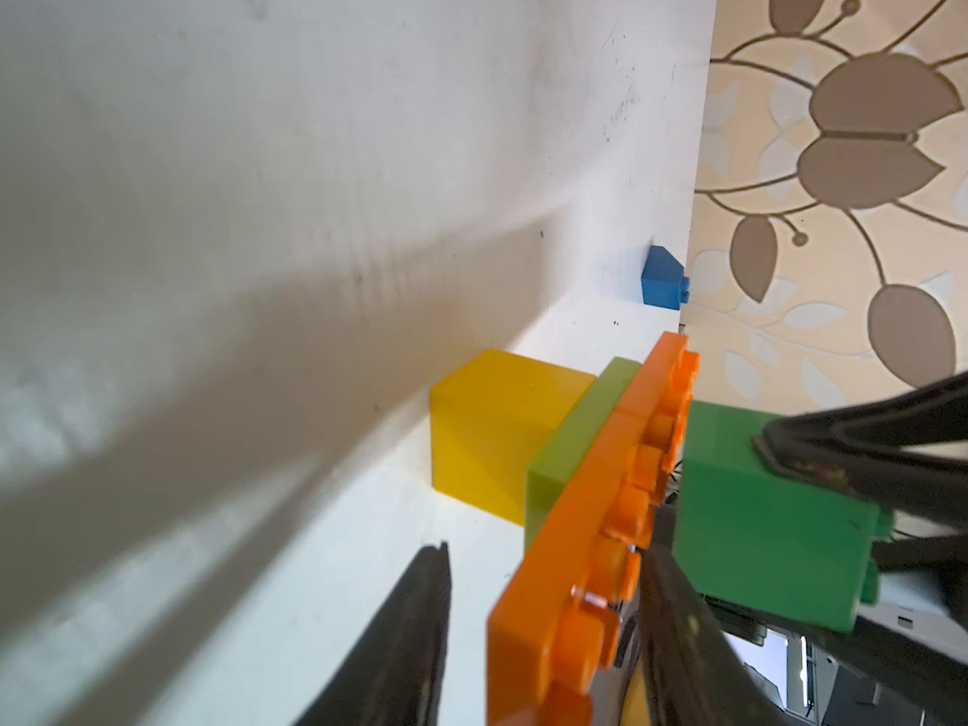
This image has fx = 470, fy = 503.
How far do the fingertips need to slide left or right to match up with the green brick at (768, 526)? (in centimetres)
right by 4.8 centimetres
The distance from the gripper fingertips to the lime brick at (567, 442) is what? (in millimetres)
approx. 26 millimetres
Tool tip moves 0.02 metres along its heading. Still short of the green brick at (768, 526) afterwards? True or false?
false
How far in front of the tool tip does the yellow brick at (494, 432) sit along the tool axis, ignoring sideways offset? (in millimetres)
approx. 33 millimetres
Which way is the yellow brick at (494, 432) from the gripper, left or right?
left
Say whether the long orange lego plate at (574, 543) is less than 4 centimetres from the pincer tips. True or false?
true
